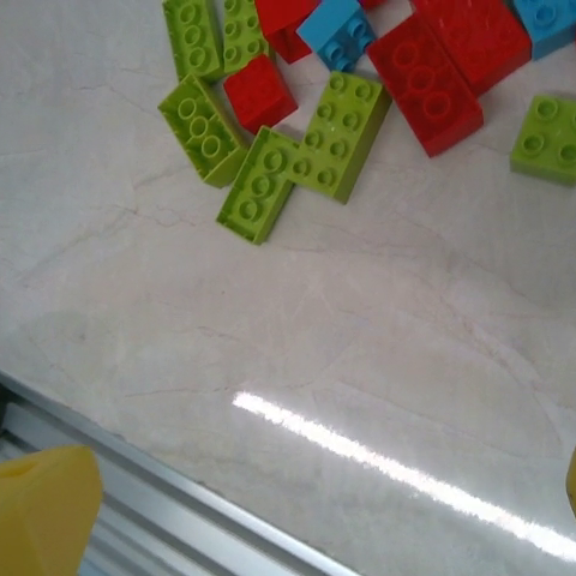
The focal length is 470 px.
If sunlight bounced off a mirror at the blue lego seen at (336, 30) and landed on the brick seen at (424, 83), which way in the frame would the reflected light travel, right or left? right
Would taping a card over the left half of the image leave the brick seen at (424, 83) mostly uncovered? yes
